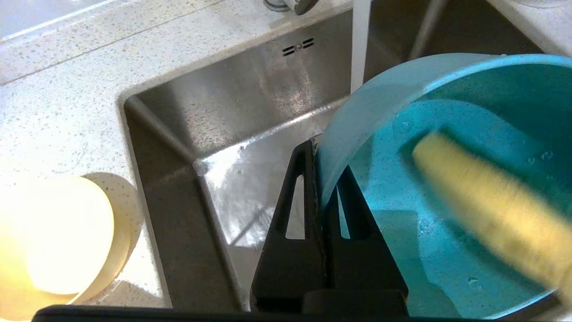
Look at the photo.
Relative to the camera, is the pale yellow bowl at (53, 236) farther off than the worktop at (57, 98)? (yes/no)
Answer:
No.
Pixel (273, 93) vs pixel (48, 154): how much deeper into the scene is the first?
Answer:
14.1 centimeters.
Estimate the camera's range to the sink at (250, 103).
Answer:
47.2 centimeters.
What's the depth to pixel (57, 85)?
Answer:
38.0 centimeters.
As seen in the photo, which lies farther from the camera: pixel (6, 188) or pixel (485, 119)?
Answer:
Pixel (6, 188).
